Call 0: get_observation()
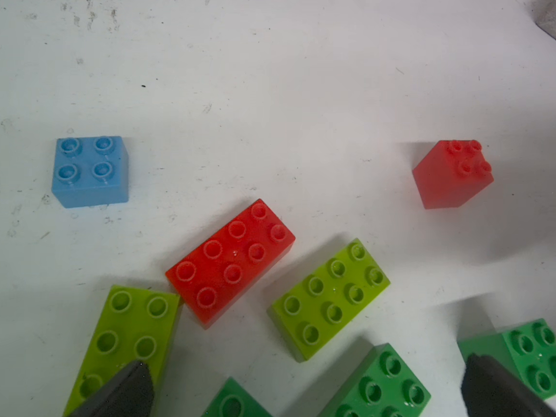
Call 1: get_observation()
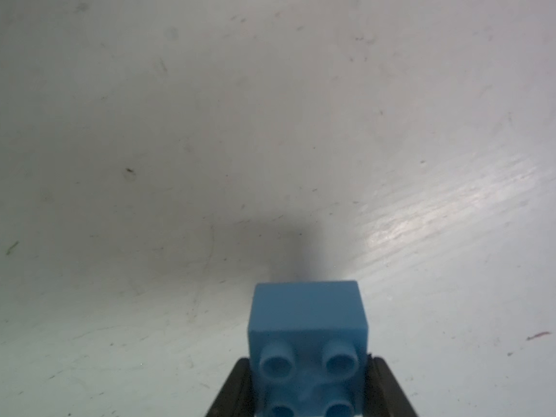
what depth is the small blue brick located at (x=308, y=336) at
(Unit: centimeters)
8.6
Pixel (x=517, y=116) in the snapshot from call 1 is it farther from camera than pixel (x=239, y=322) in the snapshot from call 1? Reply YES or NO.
NO
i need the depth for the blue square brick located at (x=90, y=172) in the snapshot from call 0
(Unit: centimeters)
18.5
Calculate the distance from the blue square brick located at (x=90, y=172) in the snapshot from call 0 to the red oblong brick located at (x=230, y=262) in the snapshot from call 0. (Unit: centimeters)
8.8
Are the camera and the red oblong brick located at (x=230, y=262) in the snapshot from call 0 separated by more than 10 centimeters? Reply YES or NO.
YES
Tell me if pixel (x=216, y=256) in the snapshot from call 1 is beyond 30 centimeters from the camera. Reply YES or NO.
NO
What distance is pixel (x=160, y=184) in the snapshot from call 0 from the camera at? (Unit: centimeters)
21.0
